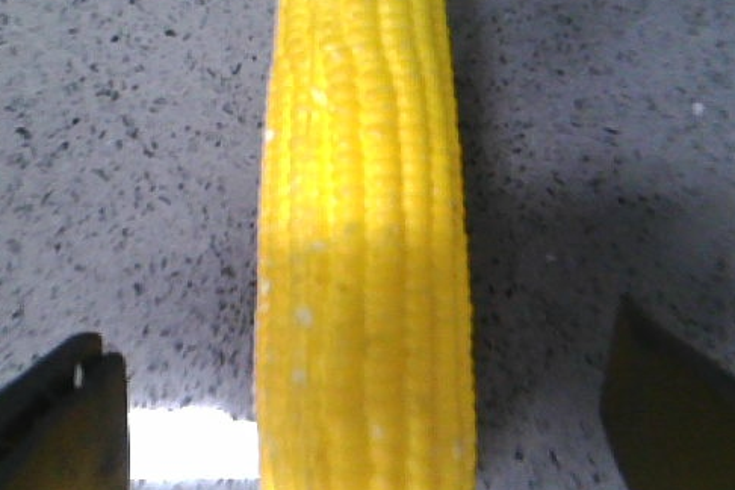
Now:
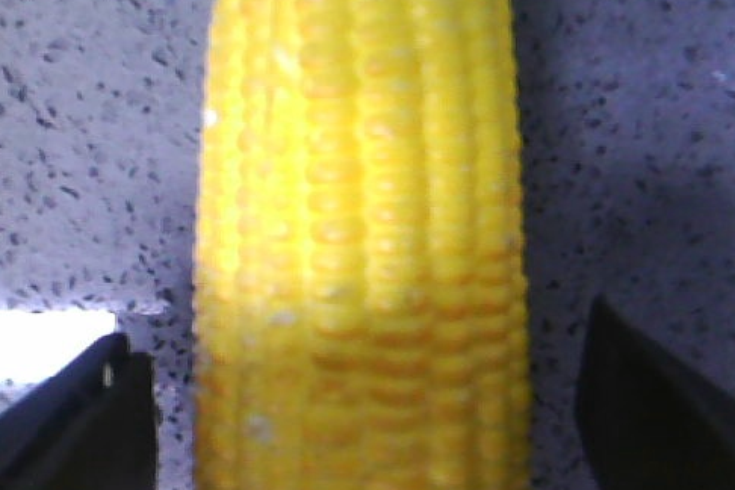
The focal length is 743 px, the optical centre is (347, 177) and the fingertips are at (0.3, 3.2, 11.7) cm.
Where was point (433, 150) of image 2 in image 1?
[405, 146]
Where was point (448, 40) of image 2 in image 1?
[413, 82]
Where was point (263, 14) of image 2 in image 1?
[304, 69]
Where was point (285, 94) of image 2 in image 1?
[317, 114]
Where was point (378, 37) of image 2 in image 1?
[372, 80]
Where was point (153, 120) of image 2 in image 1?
[222, 150]
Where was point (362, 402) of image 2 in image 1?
[365, 297]
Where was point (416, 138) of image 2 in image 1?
[395, 138]
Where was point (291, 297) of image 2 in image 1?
[321, 234]
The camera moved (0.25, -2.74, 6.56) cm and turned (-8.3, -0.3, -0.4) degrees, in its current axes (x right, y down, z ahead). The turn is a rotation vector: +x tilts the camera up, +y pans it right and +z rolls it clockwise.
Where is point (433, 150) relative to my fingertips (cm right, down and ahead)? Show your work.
Same point in image 1: (405, 146)
Lens distortion: small
Without the rotation = (405, 146) rotated by (8.3, 0.3, 0.4) degrees = (411, 37)
Parallax in y = 37 - 150 = -113 px
Pixels from centre = 37 - 177 = -140 px
Depth = (focal length * move down - pixels from centre * move ahead) / parallax = (743 * (-2.74) - (-140) * 6.56) / (-113) = (-2035.82 - (-918.4)) / (-113) = -1117.42 / (-113) = 9.9 cm
Right of the camera = (x - centre x) * depth / focal length = (433 - 347) * 9.9 / 743 = 1.1 cm
Down from the camera = (y - centre y) * depth / focal length = (150 - 177) * 9.9 / 743 = -0.4 cm
From the fingertips = (right, down, depth) - fingertips = (1.1, -0.4, 9.9) - (0.3, 3.2, 11.7) = (0.8, -3.6, -1.8) cm
Between the fingers? no
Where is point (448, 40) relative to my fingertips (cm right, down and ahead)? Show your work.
Same point in image 1: (413, 82)
Lens distortion: small
Without the rotation = (413, 82) rotated by (8.3, 0.3, 0.4) degrees = (420, -30)
Parallax in y = -30 - 40 = -70 px
Pixels from centre = -30 - 177 = -207 px
Depth = (focal length * move down - pixels from centre * move ahead) / parallax = (743 * (-2.74) - (-207) * 6.56) / (-70) = (-2035.82 - (-1357.92)) / (-70) = -677.9 / (-70) = 9.7 cm
Right of the camera = (x - centre x) * depth / focal length = (448 - 347) * 9.7 / 743 = 1.3 cm
Down from the camera = (y - centre y) * depth / focal length = (40 - 177) * 9.7 / 743 = -1.8 cm
From the fingertips = (right, down, depth) - fingertips = (1.3, -1.8, 9.7) - (0.3, 3.2, 11.7) = (1.0, -5.0, -2.0) cm
Between the fingers? no
